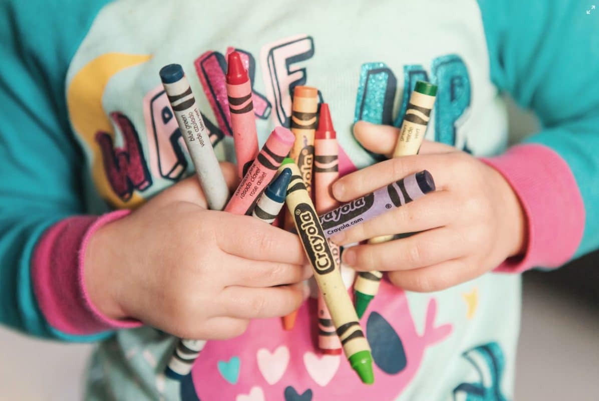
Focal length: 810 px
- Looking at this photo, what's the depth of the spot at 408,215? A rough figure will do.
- 29 centimeters
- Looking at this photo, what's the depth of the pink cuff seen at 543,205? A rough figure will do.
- 33 centimeters
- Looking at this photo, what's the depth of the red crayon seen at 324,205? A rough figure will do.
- 30 centimeters
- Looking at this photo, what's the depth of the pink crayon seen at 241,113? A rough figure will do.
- 28 centimeters
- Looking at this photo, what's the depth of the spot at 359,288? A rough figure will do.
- 30 centimeters
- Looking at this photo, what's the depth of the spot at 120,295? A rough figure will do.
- 31 centimeters
